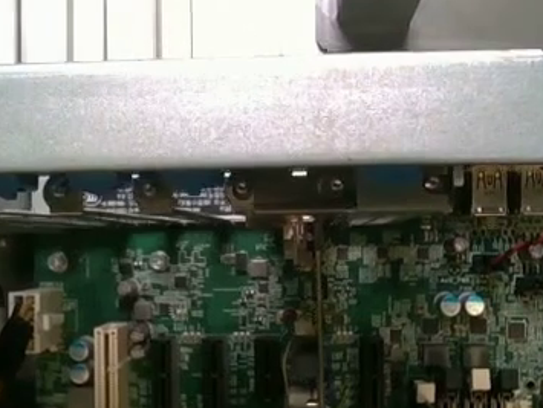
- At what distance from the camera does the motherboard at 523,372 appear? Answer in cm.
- approximately 23.1 centimetres
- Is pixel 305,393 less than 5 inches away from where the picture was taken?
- no
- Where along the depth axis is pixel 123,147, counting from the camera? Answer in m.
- approximately 0.091 metres
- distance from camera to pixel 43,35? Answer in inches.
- approximately 10.6 inches
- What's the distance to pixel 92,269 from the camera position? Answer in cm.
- approximately 24.4 centimetres
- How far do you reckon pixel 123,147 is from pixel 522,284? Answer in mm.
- approximately 187 millimetres
